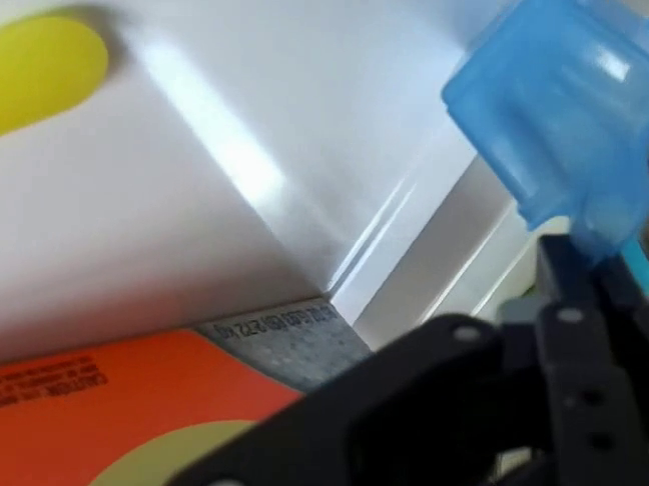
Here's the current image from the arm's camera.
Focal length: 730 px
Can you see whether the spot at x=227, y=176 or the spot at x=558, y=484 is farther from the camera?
The spot at x=227, y=176.
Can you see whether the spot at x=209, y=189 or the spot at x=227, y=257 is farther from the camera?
The spot at x=227, y=257.
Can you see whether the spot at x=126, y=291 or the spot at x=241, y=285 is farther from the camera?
The spot at x=241, y=285.
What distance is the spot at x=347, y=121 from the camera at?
230 millimeters.
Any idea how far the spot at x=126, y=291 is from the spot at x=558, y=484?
168 millimeters.
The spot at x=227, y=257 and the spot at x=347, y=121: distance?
59 millimeters.
